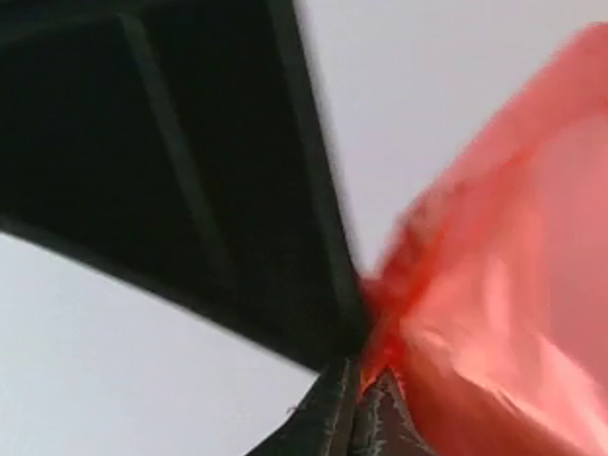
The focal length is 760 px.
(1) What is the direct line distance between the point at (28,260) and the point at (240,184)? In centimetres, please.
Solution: 55.8
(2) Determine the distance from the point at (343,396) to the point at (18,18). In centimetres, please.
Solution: 7.2
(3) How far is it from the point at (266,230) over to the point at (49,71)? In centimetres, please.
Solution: 4.3
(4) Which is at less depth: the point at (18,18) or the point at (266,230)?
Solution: point at (18,18)
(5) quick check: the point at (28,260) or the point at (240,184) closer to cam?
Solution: point at (240,184)
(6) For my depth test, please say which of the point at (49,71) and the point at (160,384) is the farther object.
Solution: point at (160,384)
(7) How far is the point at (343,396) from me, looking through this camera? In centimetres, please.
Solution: 11.8
